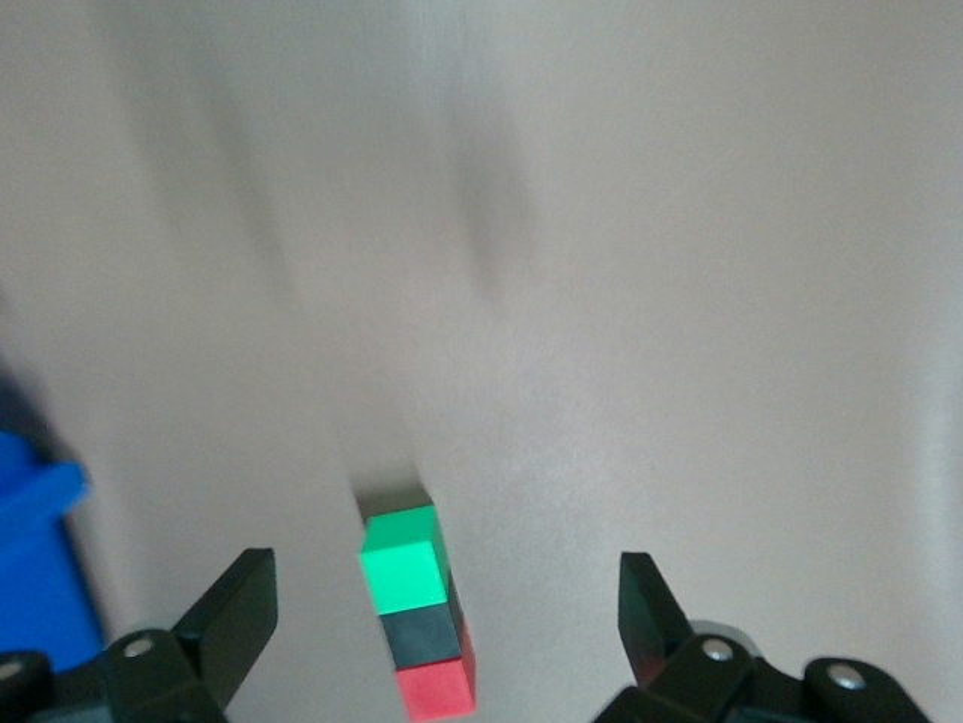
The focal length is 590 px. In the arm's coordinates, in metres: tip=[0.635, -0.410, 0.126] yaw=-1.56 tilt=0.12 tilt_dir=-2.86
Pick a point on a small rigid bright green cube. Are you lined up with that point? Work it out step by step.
Small rigid bright green cube: at (402, 556)
Going straight down, the gripper lands at: (456, 438)
Offset right in the image ≈ -0.024 m
Offset up in the image ≈ -0.041 m
Image right, in the arm's axes = (cos(yaw), sin(yaw)) = (cos(-1.56), sin(-1.56)) = (0.011, -1.000)
Image up, in the arm's axes = (-sin(yaw), cos(yaw)) = (1.000, 0.011)
Move = offset right × image right + offset up × image up = -0.024 × (0.011, -1.000) + (-0.041) × (1.000, 0.011) = (-0.041, 0.024) m
Goal = tip + move = (0.635, -0.410) + (-0.041, 0.024) = (0.594, -0.386) m
Length of the move = √((-0.041)² + 0.024²) = 0.048 m
Lined up (within 0.02 m)? 0.048 ≥ 0.02, so no
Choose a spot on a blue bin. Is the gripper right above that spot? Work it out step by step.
Blue bin: at (48, 616)
Going straight down, the gripper lands at: (456, 438)
Offset right in the image ≈ -0.182 m
Offset up in the image ≈ -0.064 m
Image right, in the arm's axes = (cos(yaw), sin(yaw)) = (cos(-1.56), sin(-1.56)) = (0.011, -1.000)
Image up, in the arm's axes = (-sin(yaw), cos(yaw)) = (1.000, 0.011)
Move = offset right × image right + offset up × image up = -0.182 × (0.011, -1.000) + (-0.064) × (1.000, 0.011) = (-0.066, 0.181) m
Goal = tip + move = (0.635, -0.410) + (-0.066, 0.181) = (0.569, -0.229) m
Length of the move = √((-0.066)² + 0.181²) = 0.193 m
Lined up (within 0.02 m)? 0.193 ≥ 0.02, so no
